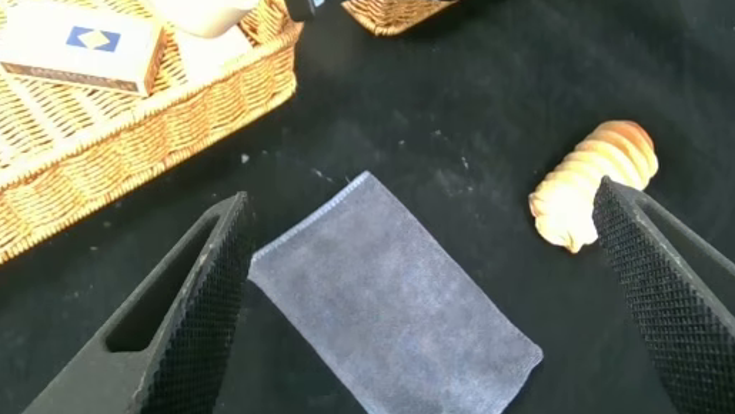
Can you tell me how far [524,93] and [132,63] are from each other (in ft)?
1.081

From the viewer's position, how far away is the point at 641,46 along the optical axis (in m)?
0.500

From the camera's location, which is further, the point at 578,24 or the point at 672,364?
the point at 578,24

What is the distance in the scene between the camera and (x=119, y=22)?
34.0 cm

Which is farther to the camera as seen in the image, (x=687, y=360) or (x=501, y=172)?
(x=501, y=172)

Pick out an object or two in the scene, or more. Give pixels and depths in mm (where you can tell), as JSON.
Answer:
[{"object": "bread", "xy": [591, 182]}, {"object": "cloth", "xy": [396, 319], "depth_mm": 296}]

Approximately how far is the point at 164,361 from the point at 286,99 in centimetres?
32.5

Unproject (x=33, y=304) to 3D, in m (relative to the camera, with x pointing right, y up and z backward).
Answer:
(-0.196, -0.058, -0.276)

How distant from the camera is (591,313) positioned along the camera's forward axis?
13.10 inches

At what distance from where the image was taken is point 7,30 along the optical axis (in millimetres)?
320

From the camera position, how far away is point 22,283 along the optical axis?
0.920 ft

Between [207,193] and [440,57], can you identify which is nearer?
[207,193]

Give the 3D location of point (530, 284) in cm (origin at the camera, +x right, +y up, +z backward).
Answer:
(12.1, -5.8, -33.6)

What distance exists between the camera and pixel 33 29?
1.061 ft

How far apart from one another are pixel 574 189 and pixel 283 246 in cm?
22.4

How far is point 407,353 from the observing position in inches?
11.24

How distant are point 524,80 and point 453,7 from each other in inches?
4.26

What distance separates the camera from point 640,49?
1.629ft
